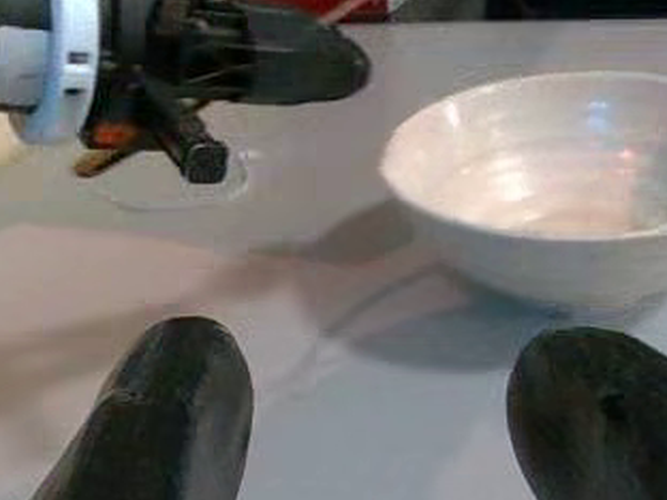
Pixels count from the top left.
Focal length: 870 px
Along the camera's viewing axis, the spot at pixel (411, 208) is 31.7 cm out.
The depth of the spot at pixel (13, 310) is 41.3 cm.
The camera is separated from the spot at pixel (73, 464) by 6.8 cm.
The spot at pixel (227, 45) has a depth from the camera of 25.8 cm.
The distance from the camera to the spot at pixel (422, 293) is 36.7 cm.
